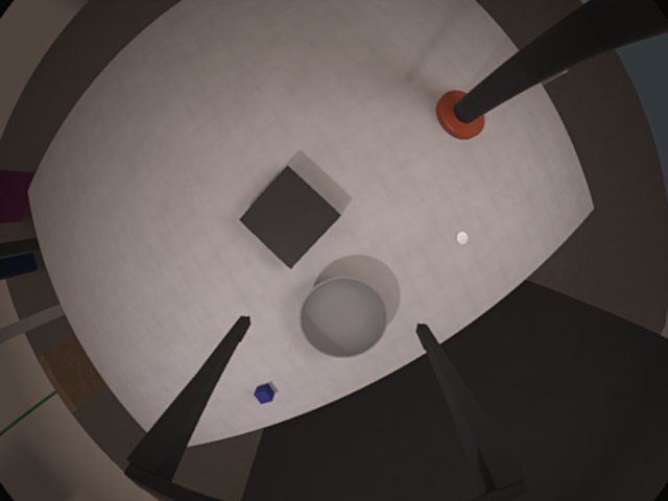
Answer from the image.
Prompt: Which way is the cube @ (264, 394) from the fingertips, left or right, and how far?
Options: right: 0.131 metres | left: 0.131 metres
Response: left: 0.131 metres

Prompt: How far ahead, along the approach direction, is the bowl @ (343, 317) from the gripper fingers?
Options: 0.060 metres | 0.032 metres | 0.221 metres | 0.115 metres
Response: 0.221 metres

Prompt: What distance is the coin @ (461, 238) from the camera at?
Options: 0.386 metres | 0.592 metres
Response: 0.386 metres

Prompt: Does the extended centerline of the gripper come within 0.05 metres of the box @ (289, 217)?
Options: No | Yes
Response: No

Prompt: How much approach distance remains between the fingertips and the cube @ (264, 394)?
Options: 0.172 metres | 0.336 metres
Response: 0.172 metres

Prompt: My fingers vs the bowl @ (343, 317): how far apart, left to right?
Response: right: 0.012 metres

Prompt: Quick sanity check: is the surface at (449, 235) closer than 0.7 metres to the end effector tips?
Options: Yes | No
Response: Yes

